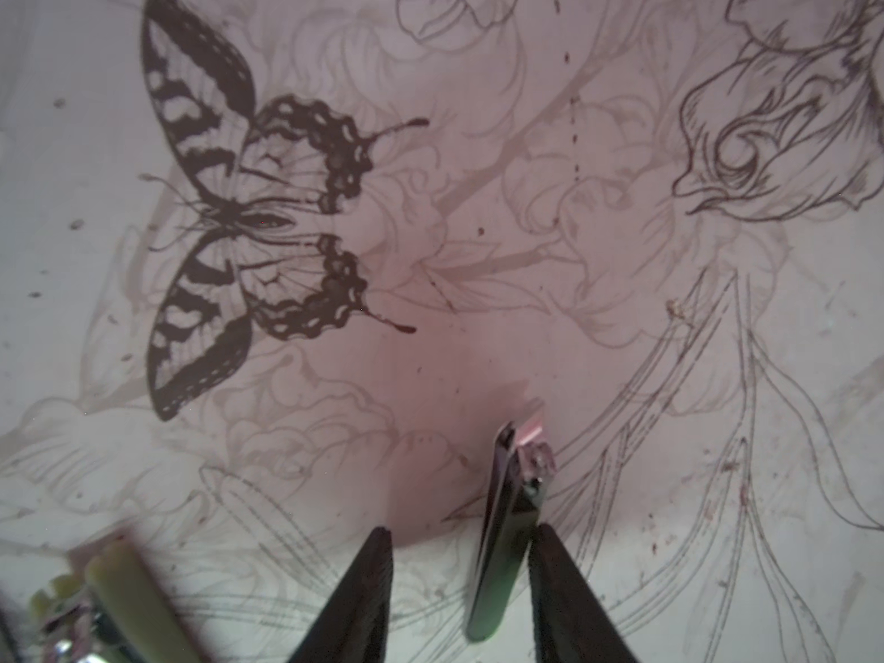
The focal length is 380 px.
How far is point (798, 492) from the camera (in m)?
0.10
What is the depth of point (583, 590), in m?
0.07
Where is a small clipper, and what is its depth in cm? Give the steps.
Location: (524, 468)
Opposite edges: (496, 628), (532, 414)
Size in the image = sqrt((532 - 496)^2 + (628 - 414)^2) = 217 px
True size: about 5.6 cm
Depth = focal length * true size / size in the image = 380 * 5.6 / 217 = 9.8 cm
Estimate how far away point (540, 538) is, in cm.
8.8
